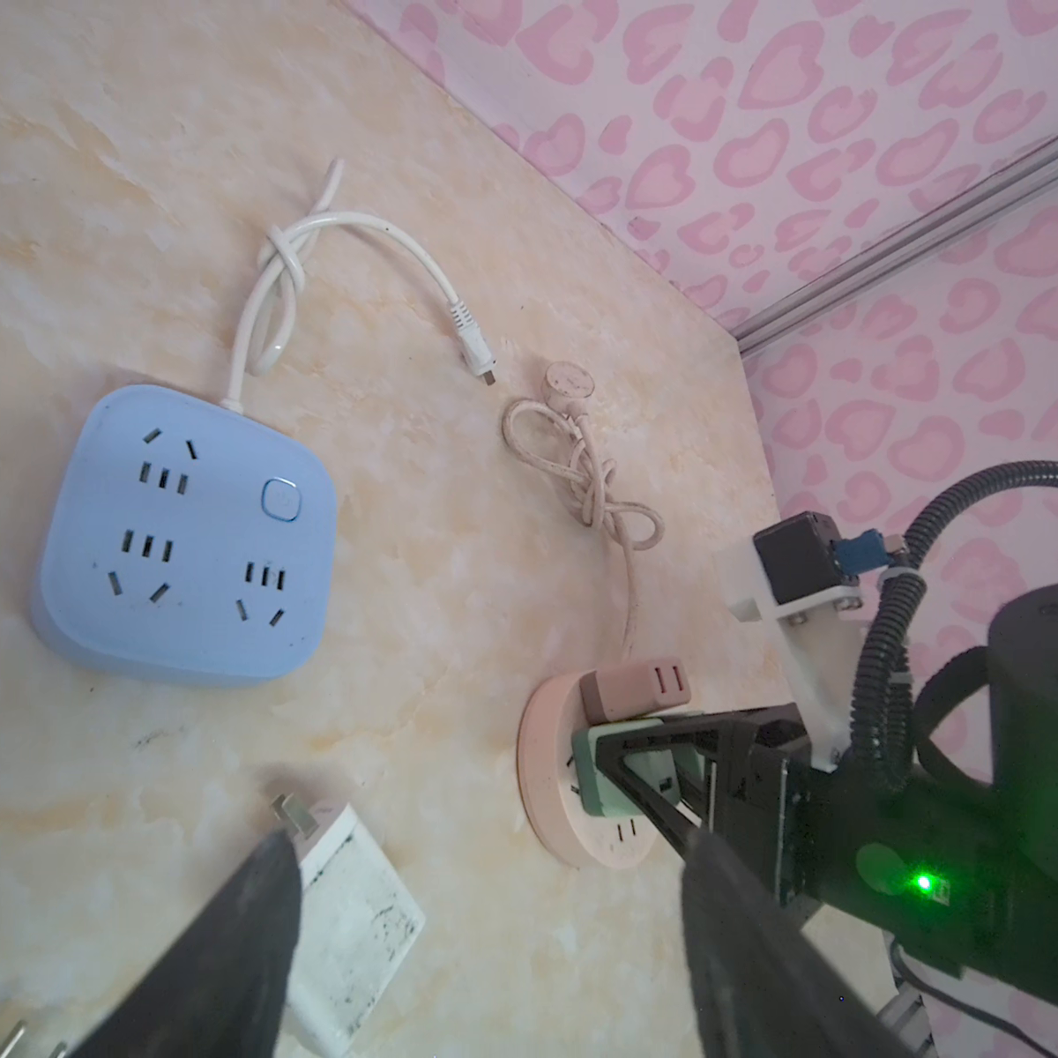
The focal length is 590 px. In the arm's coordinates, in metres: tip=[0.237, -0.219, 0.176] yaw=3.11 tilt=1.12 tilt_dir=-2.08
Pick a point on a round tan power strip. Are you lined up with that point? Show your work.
Round tan power strip: pixel (582, 839)
Going straight down, the gripper lands at: (160, 852)
Error right in the image ≈ 0.194 m
Error up in the image ≈ 0.003 m
Image right, in the arm's axes = (cos(yaw), sin(yaw)) = (cos(3.11), sin(3.11)) = (-1.000, 0.032)
Image up, in the arm's axes = (-sin(yaw), cos(yaw)) = (-0.032, -1.000)
Move = error right × image right + error up × image up = 0.194 × (-1.000, 0.032) + 0.003 × (-0.032, -1.000) = (-0.194, 0.003) m
New position = tip + move = (0.237, -0.219) + (-0.194, 0.003) = (0.043, -0.216) m
Distance to move = √((-0.194)² + 0.003²) = 0.194 m
Lined up (within 0.02 m)? 0.194 ≥ 0.02, so no
